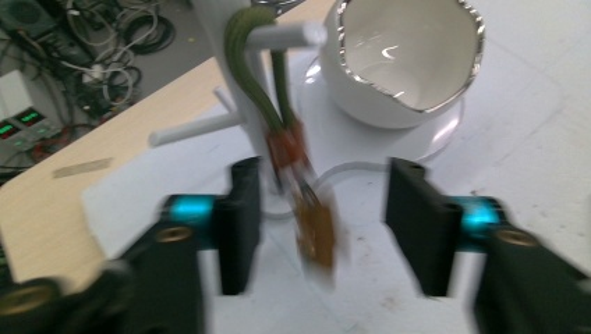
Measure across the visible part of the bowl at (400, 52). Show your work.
True size ≈ 13.1 cm
Edge pixels: (321, 64), (480, 64)
Apparent size = 480 - 321 = 159 px
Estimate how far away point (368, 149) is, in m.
0.288
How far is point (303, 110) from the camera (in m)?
0.316
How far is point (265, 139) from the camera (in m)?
0.168
